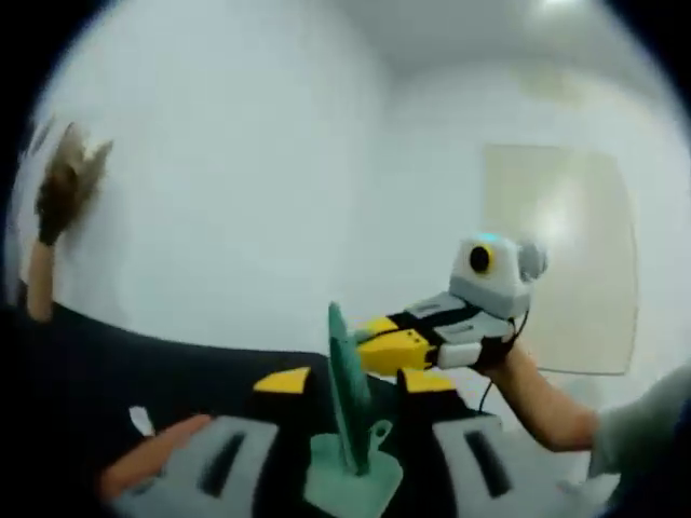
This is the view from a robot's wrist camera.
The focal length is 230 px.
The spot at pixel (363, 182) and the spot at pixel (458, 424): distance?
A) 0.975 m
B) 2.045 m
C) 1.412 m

A) 0.975 m

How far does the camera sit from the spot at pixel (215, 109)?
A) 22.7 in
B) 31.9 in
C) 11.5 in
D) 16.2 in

D) 16.2 in

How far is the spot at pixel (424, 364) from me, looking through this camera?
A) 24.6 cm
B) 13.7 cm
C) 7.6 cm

B) 13.7 cm

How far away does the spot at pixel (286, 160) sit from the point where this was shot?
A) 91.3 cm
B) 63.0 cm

B) 63.0 cm

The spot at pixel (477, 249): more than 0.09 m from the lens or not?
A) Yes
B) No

A) Yes

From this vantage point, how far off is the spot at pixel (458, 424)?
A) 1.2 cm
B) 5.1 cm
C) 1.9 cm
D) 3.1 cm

B) 5.1 cm

